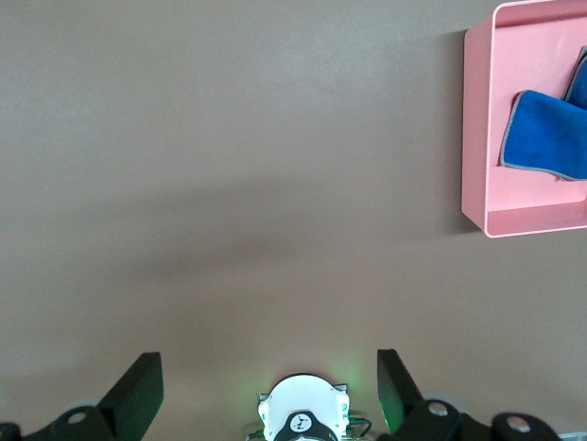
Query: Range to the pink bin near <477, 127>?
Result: 21.6 inches
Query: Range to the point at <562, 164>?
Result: 23.6 inches
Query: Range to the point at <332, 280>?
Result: 27.0 inches
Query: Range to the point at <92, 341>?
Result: 28.5 inches
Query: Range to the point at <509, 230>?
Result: 22.3 inches
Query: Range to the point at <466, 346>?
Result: 28.7 inches
